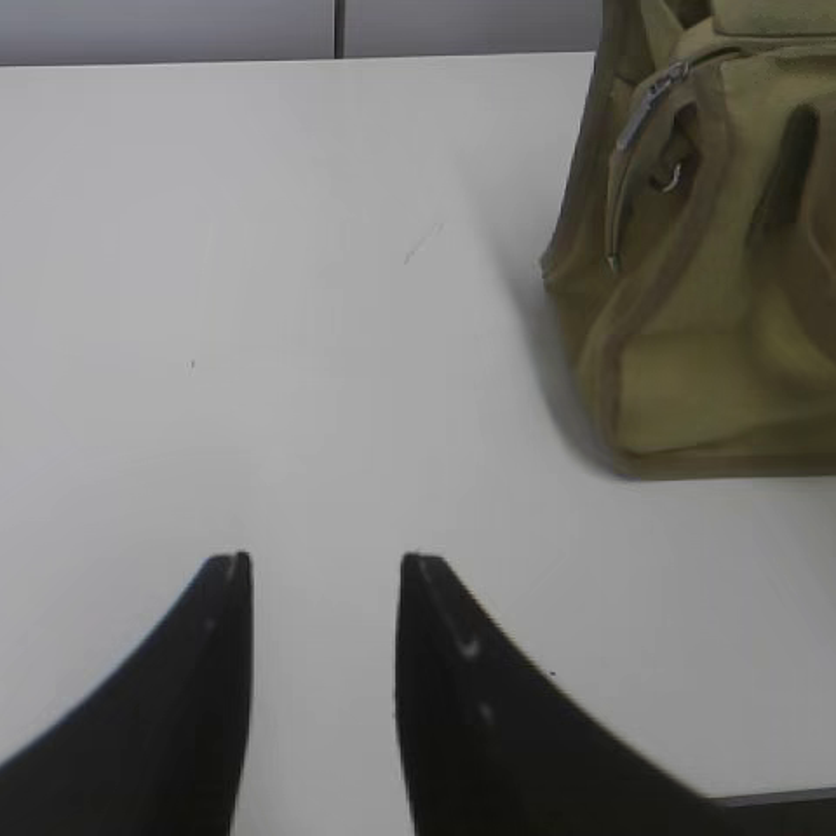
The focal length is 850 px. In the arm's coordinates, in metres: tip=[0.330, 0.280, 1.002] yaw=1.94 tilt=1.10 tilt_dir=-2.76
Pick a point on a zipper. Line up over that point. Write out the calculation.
Zipper: pixel (641, 117)
Where the gripper would land: below the image
Gap right in the image ≈ 0.127 m
Gap up in the image ≈ 0.252 m
Image right, in the arm's axes = (cos(yaw), sin(yaw)) = (cos(1.94), sin(1.94)) = (-0.361, 0.933)
Image up, in the arm's axes = (-sin(yaw), cos(yaw)) = (-0.933, -0.361)
Move = gap right * image right + gap up * image up = 0.127 * (-0.361, 0.933) + 0.252 * (-0.933, -0.361) = (-0.281, 0.028) m
New position = tip + move = (0.330, 0.280) + (-0.281, 0.028) = (0.049, 0.308) m
Length of the move = sqrt((-0.281)^2 + 0.028^2) = 0.282 m
Lined up before moving (within 0.02 m)? 0.282 >= 0.02, so no
